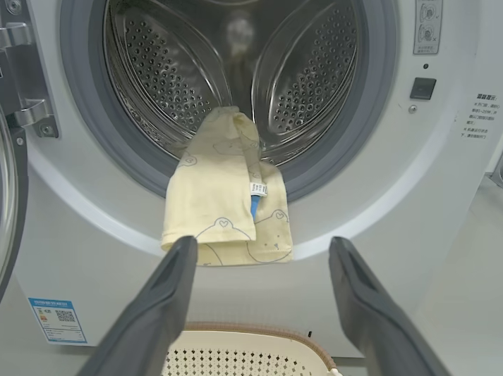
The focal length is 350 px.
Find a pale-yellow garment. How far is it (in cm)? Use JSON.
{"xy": [207, 196], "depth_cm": 41.5}
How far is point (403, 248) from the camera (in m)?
0.46
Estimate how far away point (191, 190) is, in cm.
41.5
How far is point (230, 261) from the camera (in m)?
0.45
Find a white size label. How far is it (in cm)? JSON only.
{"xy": [427, 36], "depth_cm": 33.3}
